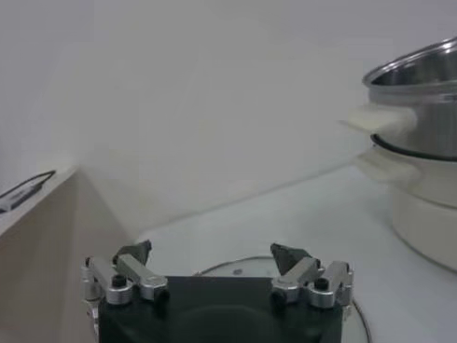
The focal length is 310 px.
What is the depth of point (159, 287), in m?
0.144
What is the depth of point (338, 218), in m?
0.513
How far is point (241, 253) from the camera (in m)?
0.517
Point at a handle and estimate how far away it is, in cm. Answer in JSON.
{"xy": [388, 171], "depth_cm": 33.9}
